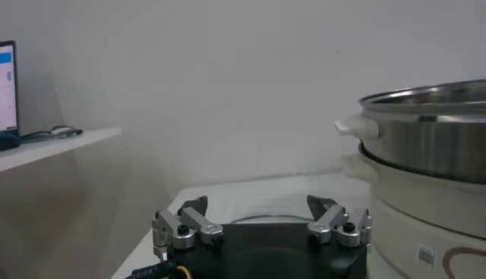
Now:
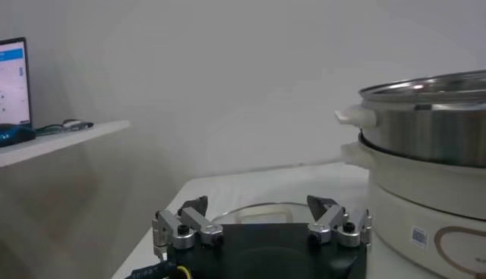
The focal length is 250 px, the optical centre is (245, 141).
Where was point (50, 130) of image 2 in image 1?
[36, 137]
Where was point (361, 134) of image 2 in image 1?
[362, 145]
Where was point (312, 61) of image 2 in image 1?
[310, 67]
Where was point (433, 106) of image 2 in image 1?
[439, 117]
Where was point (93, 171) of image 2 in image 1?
[84, 179]
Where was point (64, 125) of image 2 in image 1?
[52, 132]
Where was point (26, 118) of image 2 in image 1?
[13, 124]
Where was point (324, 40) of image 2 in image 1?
[322, 47]
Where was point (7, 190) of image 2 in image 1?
out of view
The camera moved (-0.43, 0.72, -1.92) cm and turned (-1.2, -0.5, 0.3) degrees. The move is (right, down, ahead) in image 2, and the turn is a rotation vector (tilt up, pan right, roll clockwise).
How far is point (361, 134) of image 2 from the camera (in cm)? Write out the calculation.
Same point in image 1: (362, 145)
Lens distortion: small
Corrected for the turn = (362, 145) rotated by (1.2, 0.5, -0.3) degrees = (365, 139)
Shift in y = 139 - 134 = 5 px, too small to triangulate
Estimated depth ≈ 38.5 cm
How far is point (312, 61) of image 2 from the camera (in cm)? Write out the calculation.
Same point in image 1: (310, 67)
Lens distortion: small
Corrected for the turn = (310, 67) rotated by (1.2, 0.5, -0.3) degrees = (312, 61)
Shift in x = 312 - 312 = 0 px, too small to triangulate
Estimated depth ≈ 66.3 cm
